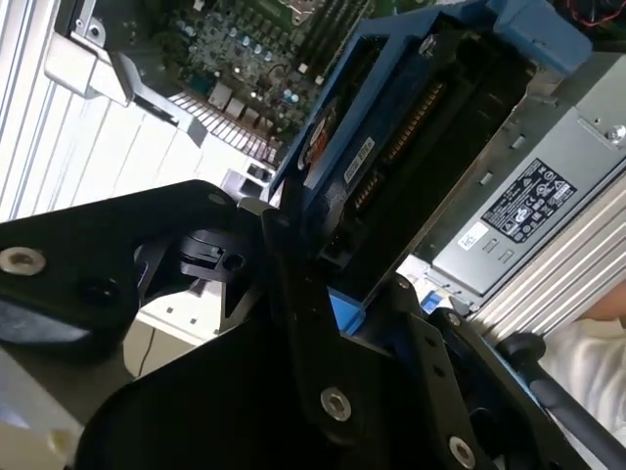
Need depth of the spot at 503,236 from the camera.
Close to 33.7 centimeters.
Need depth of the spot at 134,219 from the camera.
Close to 8.7 centimeters.
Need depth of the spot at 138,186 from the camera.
Close to 48.9 centimeters.
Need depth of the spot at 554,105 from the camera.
Close to 30.6 centimeters.
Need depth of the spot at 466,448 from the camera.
Close to 6.9 centimeters.
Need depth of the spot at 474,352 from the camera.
Close to 10.6 centimeters.
